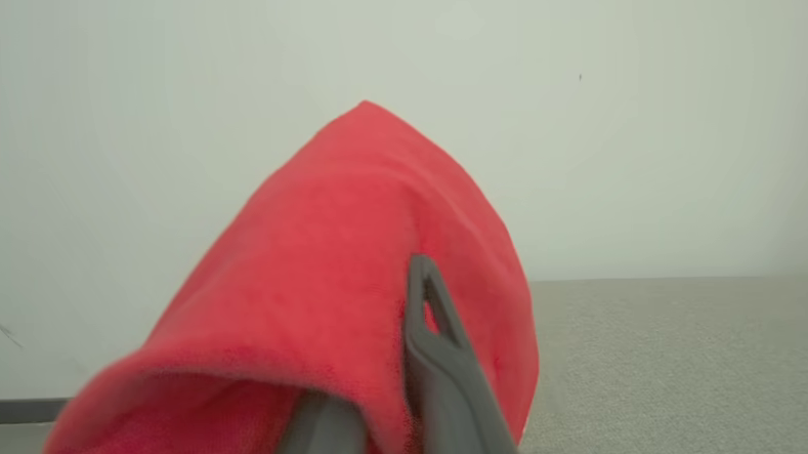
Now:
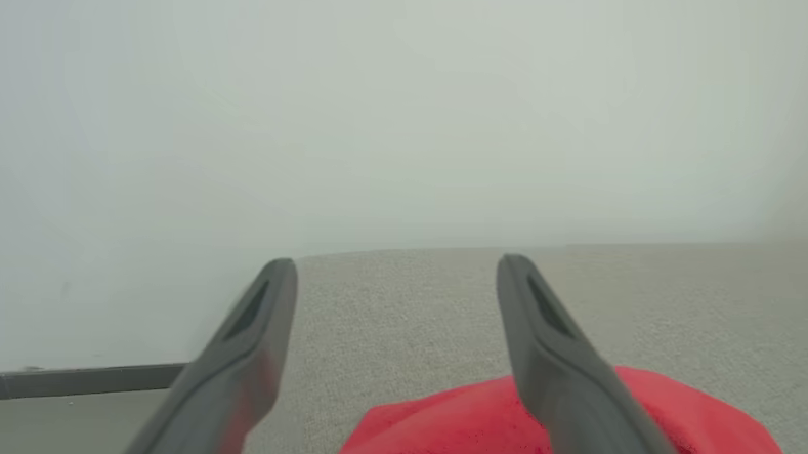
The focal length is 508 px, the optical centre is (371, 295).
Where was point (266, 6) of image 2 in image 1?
[339, 106]
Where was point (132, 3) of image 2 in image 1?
[242, 109]
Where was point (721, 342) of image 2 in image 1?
[698, 343]
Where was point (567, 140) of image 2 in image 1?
[585, 196]
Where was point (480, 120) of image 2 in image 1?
[509, 182]
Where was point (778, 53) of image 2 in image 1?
[767, 115]
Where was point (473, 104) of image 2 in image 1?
[502, 170]
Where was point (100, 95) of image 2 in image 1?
[215, 176]
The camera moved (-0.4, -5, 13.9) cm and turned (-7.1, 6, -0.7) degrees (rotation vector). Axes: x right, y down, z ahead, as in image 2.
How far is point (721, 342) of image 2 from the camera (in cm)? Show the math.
Match in image 1: (698, 343)
Lens distortion: small
With the camera's turn undone = (698, 343) rotated by (7.1, -6, 0.7) degrees = (626, 282)
Disparity in x = 626 - 721 = -95 px
Pixels from centre = 626 - 371 = 255 px
Depth = (focal length · move right - pixels from centre · move ahead) / disparity = (508 · (-0.4) - 255 · 13.9) / (-95) = (-203.2 - 3544.5) / (-95) = -3747.7 / (-95) = 39.4 cm
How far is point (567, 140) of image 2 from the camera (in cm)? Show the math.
Match in image 1: (585, 196)
Lens distortion: small
With the camera's turn undone = (585, 196) rotated by (7.1, -6, 0.7) degrees = (532, 136)
Disparity in x = 532 - 567 = -35 px
Pixels from centre = 532 - 371 = 161 px
Depth = (focal length · move right - pixels from centre · move ahead) / disparity = (508 · (-0.4) - 161 · 13.9) / (-35) = (-203.2 - 2237.9) / (-35) = -2441.1 / (-35) = 69.7 cm
